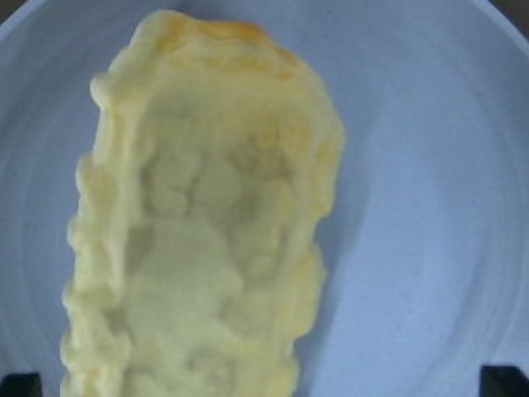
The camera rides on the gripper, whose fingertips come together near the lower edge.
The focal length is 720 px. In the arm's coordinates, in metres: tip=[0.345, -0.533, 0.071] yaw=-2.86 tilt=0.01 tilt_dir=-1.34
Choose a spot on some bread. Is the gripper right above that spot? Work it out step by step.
Bread: pixel (208, 173)
Going straight down, the gripper lands at: (251, 355)
Error right in the picture ≈ -0.009 m
Error up in the picture ≈ 0.046 m
Picture right, in the arm's axes = (cos(yaw), sin(yaw)) = (cos(-2.86), sin(-2.86)) = (-0.961, -0.278)
Picture up, in the arm's axes = (-sin(yaw), cos(yaw)) = (0.278, -0.961)
Move = error right × picture right + error up × picture up = -0.009 × (-0.961, -0.278) + 0.046 × (0.278, -0.961) = (0.021, -0.042) m
Target = tip + move = (0.345, -0.533) + (0.021, -0.042) = (0.366, -0.575) m
Length of the move = √(0.021² + (-0.042)²) = 0.047 m
Lined up (within 0.02 m)? 0.047 ≥ 0.02, so no
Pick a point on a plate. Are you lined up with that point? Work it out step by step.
Plate: pixel (457, 237)
Going straight down, the gripper lands at: (251, 355)
Error right in the picture ≈ 0.069 m
Error up in the picture ≈ 0.013 m
Picture right, in the arm's axes = (cos(yaw), sin(yaw)) = (cos(-2.86), sin(-2.86)) = (-0.961, -0.278)
Picture up, in the arm's axes = (-sin(yaw), cos(yaw)) = (0.278, -0.961)
Move = error right × picture right + error up × picture up = 0.069 × (-0.961, -0.278) + 0.013 × (0.278, -0.961) = (-0.063, -0.032) m
Target = tip + move = (0.345, -0.533) + (-0.063, -0.032) = (0.282, -0.565) m
Length of the move = √((-0.063)² + (-0.032)²) = 0.071 m
Lined up (within 0.02 m)? 0.071 ≥ 0.02, so no
